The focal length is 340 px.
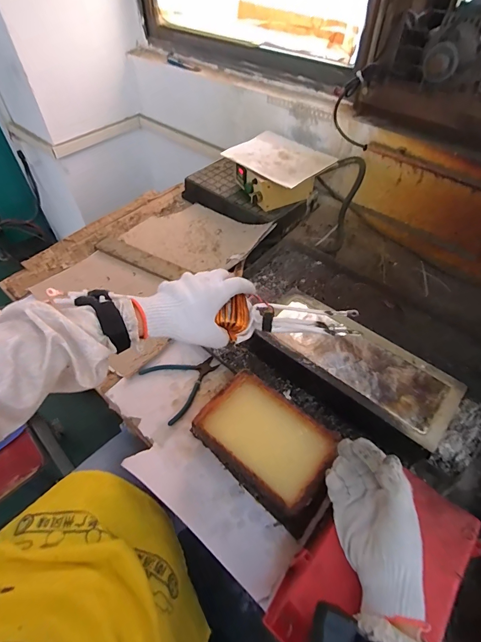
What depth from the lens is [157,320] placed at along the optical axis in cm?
39.9

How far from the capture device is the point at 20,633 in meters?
0.366

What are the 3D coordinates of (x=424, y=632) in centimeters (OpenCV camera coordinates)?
(16.8, 28.3, 31.1)

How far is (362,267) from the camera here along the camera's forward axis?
0.882 m

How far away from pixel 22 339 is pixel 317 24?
1.048 meters

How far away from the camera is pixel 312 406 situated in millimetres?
622

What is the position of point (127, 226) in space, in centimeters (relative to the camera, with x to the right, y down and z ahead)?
(-33.7, -27.9, 101.5)

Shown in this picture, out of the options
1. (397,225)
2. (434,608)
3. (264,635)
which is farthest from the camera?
(264,635)

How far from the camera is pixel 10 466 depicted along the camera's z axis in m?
0.660

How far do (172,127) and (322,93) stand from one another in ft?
2.392

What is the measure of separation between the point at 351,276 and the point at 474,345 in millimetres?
292

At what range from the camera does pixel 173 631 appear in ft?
1.531

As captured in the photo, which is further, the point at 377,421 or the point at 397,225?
the point at 397,225

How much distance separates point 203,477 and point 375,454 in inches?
10.89

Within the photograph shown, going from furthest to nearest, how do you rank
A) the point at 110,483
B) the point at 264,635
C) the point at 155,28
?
the point at 155,28 > the point at 264,635 > the point at 110,483

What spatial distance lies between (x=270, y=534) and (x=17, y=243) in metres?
2.314

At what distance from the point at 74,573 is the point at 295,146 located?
3.478 feet

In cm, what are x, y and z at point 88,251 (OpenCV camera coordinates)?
(-42.8, -19.6, 96.1)

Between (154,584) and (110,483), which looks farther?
(110,483)

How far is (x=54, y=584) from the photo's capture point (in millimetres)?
426

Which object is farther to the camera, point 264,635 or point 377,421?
point 264,635

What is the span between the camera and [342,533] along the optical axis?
38.9cm

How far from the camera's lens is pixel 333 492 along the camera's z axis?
40.7cm
